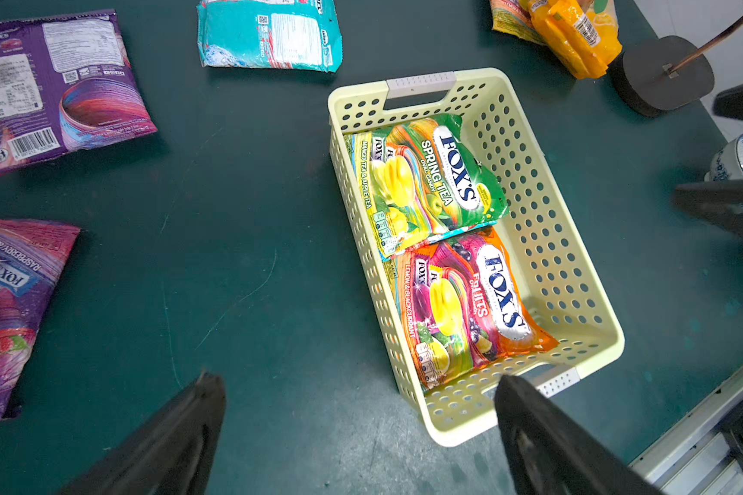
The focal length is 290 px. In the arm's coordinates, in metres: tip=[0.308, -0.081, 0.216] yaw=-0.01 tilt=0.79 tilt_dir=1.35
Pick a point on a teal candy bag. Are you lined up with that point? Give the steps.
Teal candy bag: pixel (268, 23)
Spot straight below the gripper: (317, 347)
Gap right in the picture ≈ -0.073 m
Gap up in the picture ≈ 0.342 m
Picture right, in the arm's axes = (cos(yaw), sin(yaw)) = (cos(-0.01), sin(-0.01)) = (1.000, -0.010)
Picture up, in the arm's axes = (-sin(yaw), cos(yaw)) = (0.010, 1.000)
Move = gap right × picture right + gap up × picture up = -0.073 × (1.000, -0.010) + 0.342 × (0.010, 1.000) = (-0.070, 0.343) m
Target = tip + move = (0.308, -0.081) + (-0.070, 0.343) = (0.238, 0.262) m
Length of the move = √((-0.070)² + 0.343²) = 0.350 m
Lined up (within 0.02 m)? 0.350 ≥ 0.02, so no
